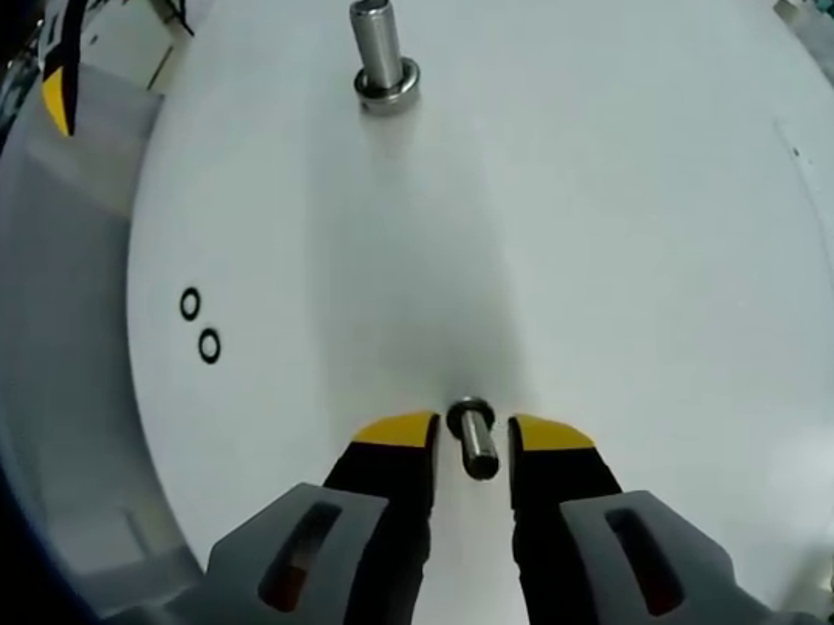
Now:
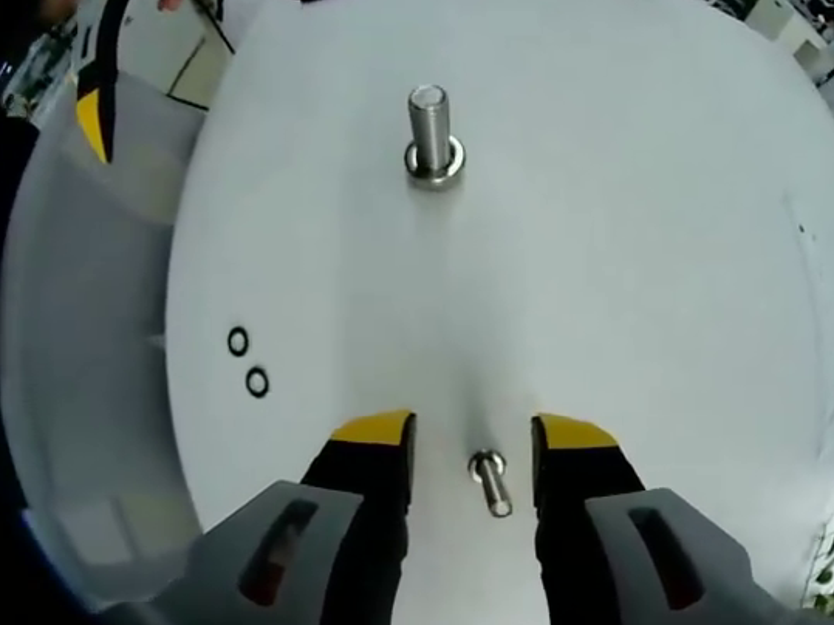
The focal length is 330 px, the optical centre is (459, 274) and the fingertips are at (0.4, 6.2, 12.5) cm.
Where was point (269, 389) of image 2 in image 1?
[221, 351]
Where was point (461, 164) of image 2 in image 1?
[416, 81]
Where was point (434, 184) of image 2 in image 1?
[388, 105]
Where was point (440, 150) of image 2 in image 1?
[390, 66]
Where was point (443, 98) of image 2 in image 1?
[385, 3]
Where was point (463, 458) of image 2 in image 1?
[442, 415]
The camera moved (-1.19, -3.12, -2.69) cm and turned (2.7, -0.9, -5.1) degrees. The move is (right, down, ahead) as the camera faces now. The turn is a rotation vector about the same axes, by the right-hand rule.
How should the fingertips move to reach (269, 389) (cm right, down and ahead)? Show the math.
Match in image 1: (221, 351)
Lens distortion: too large to triangulate
Estimated depth ≈ 15.9 cm
Right of the camera ≈ -11.0 cm
Down from the camera ≈ 6.6 cm
Offset = (right, down, depth) − fingertips = (-11.0, 6.6, 15.9) − (0.4, 6.2, 12.5) = (-11.4, 0.4, 3.4) cm
Between the fingers? no
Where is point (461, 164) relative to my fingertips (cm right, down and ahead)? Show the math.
Match in image 1: (416, 81)
Lens distortion: too large to triangulate
Estimated depth ≈ 17.9 cm
Right of the camera ≈ 0.1 cm
Down from the camera ≈ -6.2 cm
Offset = (right, down, depth) − fingertips = (0.1, -6.2, 17.9) − (0.4, 6.2, 12.5) = (-0.3, -12.4, 5.4) cm
Between the fingers? no
